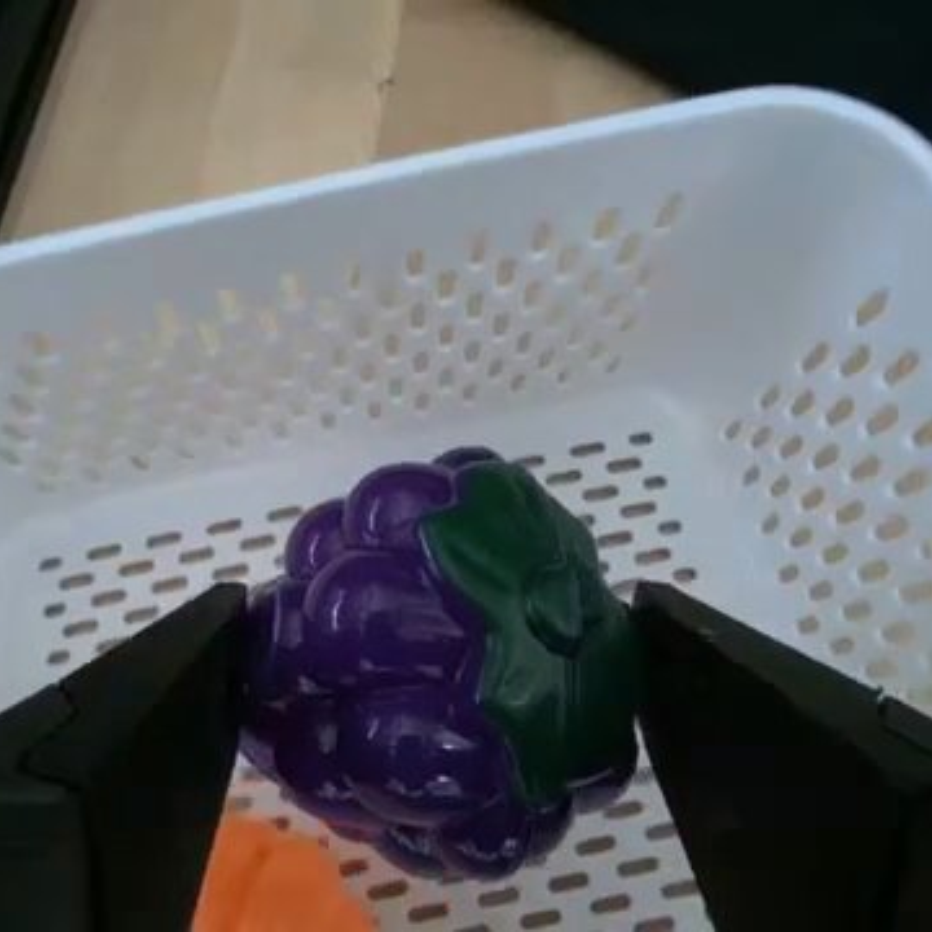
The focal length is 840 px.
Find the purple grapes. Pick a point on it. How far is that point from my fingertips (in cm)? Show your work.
Where the fingertips would meet: at (445, 621), depth ≈ 11.0 cm
Purple grapes: at (423, 658), depth ≈ 8.5 cm
Forward = object depth - fingertip depth = 8.5 - 11.0 = -2.5 cm
Right of the fingertips ≈ -0.4 cm
Down from the fingertips ≈ 0.0 cm
Total distance = sqrt(forward^2 + right^2 + down^2) = sqrt((-2.5)^2 + (-0.4)^2 + 0.0^2) = 2.5 cm
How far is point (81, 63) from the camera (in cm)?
24.2
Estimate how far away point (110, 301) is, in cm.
13.7
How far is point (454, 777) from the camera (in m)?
0.082
